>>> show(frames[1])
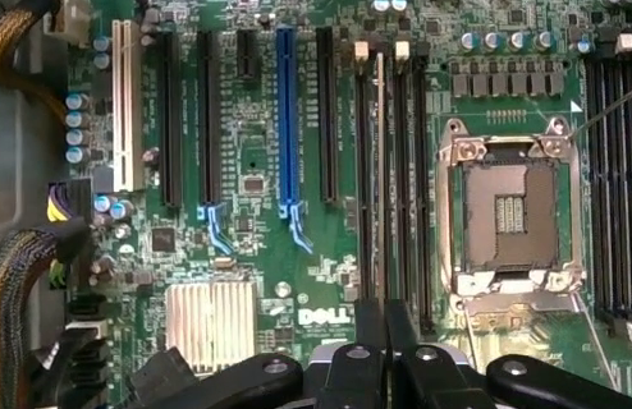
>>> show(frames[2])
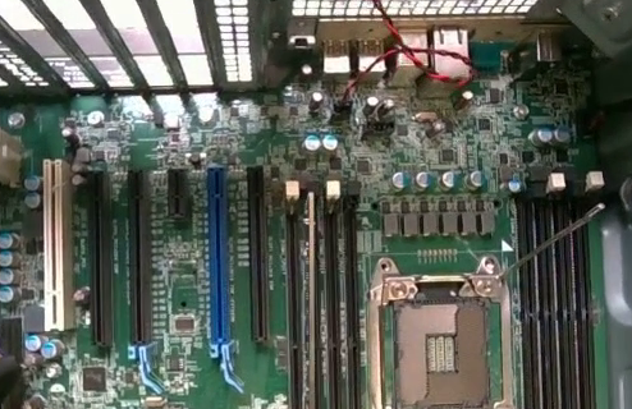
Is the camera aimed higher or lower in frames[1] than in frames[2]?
Lower
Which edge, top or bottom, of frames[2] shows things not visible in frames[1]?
Top
